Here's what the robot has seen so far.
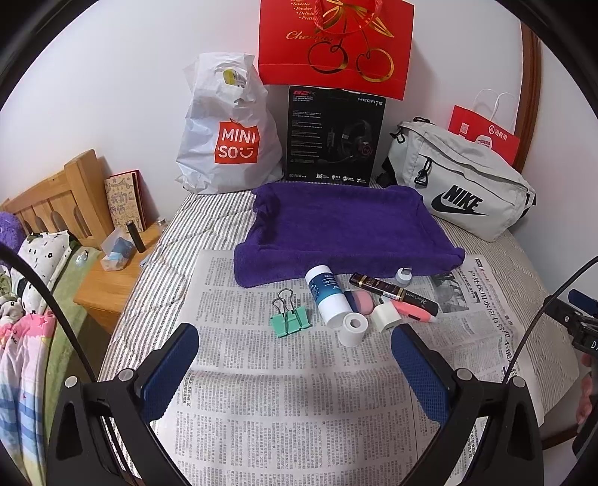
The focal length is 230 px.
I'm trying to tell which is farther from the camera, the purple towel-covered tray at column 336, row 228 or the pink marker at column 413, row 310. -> purple towel-covered tray
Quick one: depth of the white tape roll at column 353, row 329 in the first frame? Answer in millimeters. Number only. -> 235
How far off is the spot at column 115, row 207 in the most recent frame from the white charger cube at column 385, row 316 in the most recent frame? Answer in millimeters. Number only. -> 862
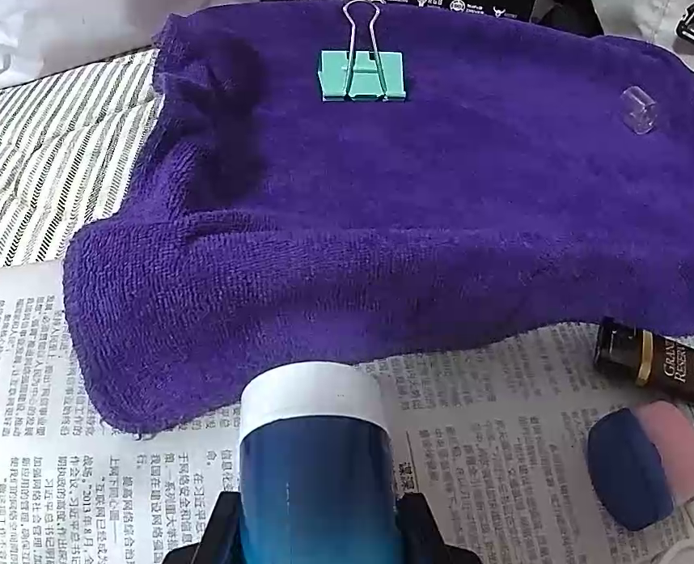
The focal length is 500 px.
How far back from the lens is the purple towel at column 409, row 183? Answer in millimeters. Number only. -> 200
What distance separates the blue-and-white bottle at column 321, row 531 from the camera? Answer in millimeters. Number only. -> 85
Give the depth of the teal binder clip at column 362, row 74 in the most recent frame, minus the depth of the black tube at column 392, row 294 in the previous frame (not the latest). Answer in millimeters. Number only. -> -47
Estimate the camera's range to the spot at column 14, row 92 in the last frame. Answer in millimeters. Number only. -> 264
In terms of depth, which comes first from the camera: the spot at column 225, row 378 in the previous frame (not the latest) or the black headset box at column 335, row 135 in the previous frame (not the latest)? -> spot at column 225, row 378 in the previous frame (not the latest)
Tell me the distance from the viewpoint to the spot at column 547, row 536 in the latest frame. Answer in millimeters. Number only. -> 116
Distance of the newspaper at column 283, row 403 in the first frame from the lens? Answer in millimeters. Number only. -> 195
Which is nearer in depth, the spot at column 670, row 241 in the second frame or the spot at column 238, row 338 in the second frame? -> spot at column 238, row 338 in the second frame
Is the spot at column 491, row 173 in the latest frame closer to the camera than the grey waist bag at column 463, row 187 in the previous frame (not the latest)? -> yes
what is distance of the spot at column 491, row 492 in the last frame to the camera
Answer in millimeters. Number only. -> 124
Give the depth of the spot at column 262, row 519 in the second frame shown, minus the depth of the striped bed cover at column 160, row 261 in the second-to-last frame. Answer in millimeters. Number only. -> -247
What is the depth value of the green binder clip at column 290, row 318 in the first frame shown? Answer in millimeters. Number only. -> 260
